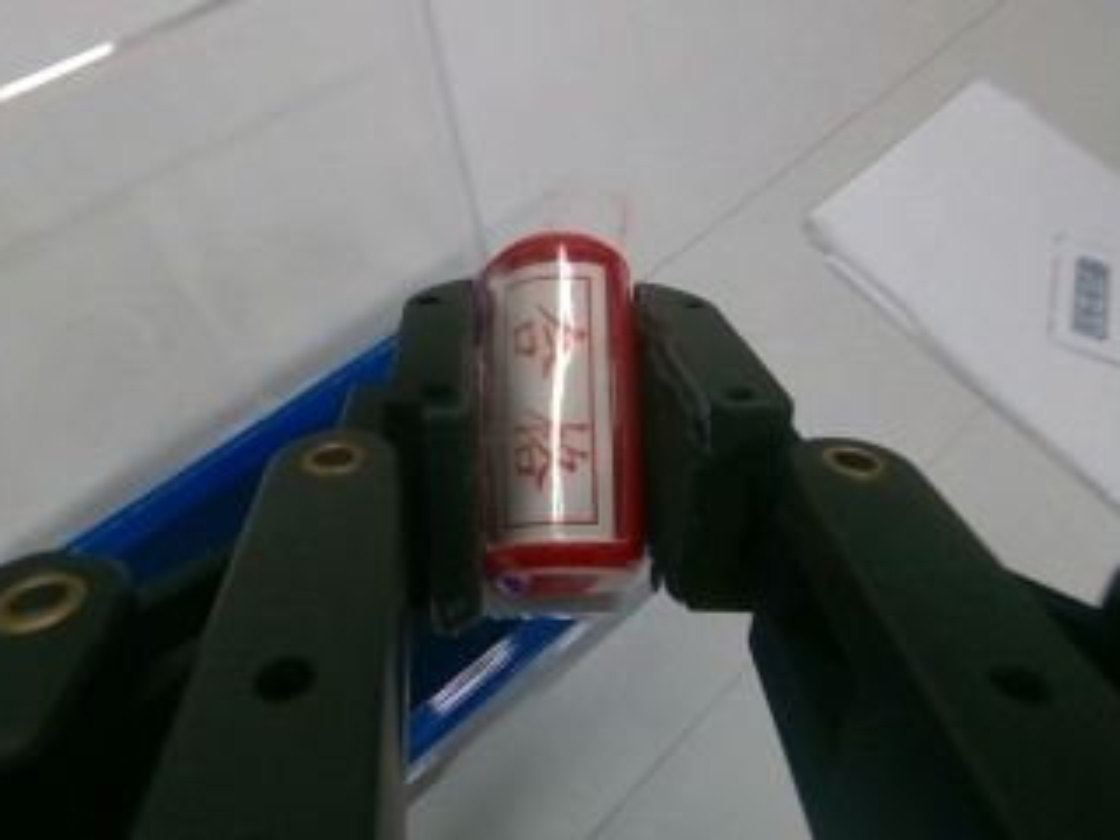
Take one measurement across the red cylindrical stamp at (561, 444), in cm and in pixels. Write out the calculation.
Physical size ≈ 5.0 cm
Endpoints: (556, 235), (565, 596)
Apparent size = √((565 - 556)² + (596 - 235)²) = 361 px
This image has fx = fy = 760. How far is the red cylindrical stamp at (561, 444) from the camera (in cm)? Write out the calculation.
Distance from the camera = focal length × physical size / apparent size = 760 × 5.0 / 361 = 10.5 cm
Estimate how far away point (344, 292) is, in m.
0.216
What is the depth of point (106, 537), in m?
0.166
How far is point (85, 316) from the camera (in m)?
0.207
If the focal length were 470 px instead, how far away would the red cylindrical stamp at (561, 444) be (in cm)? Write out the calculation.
Distance from the camera = focal length × physical size / apparent size = 470 × 5.0 / 361 = 6.5 cm
